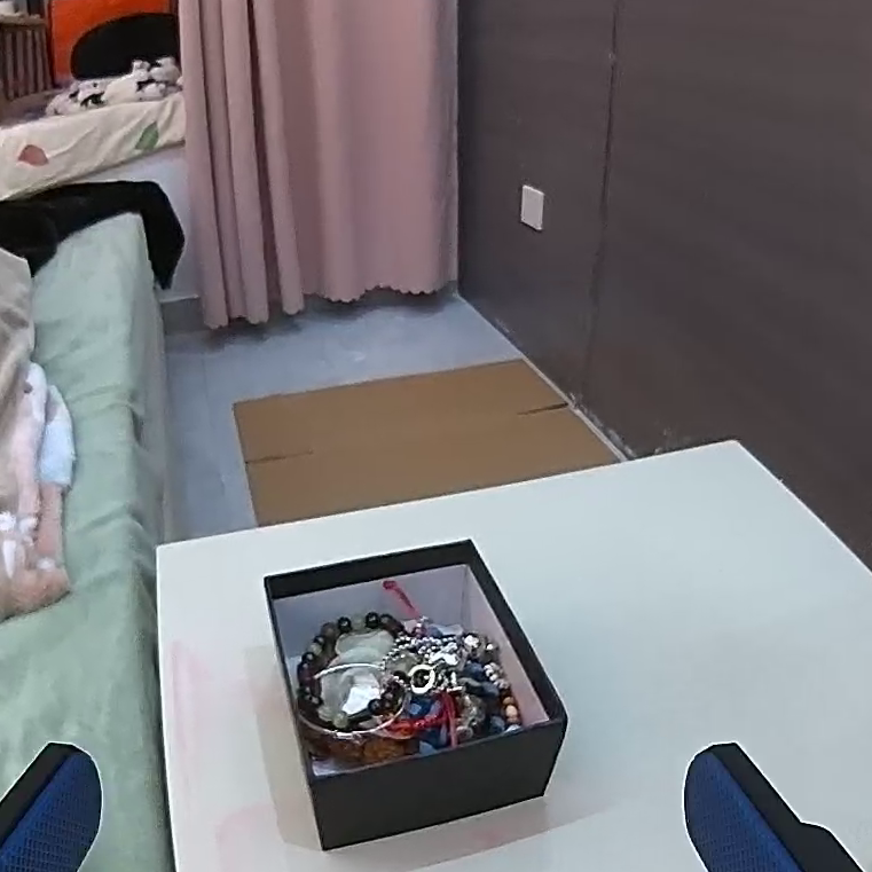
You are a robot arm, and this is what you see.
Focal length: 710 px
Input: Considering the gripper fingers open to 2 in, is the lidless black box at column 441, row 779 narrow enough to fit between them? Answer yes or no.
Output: No.
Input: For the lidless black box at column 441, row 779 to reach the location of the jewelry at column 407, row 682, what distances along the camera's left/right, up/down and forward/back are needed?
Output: Left by 0.5 in, up by 1.2 in, forward by 2.0 in.
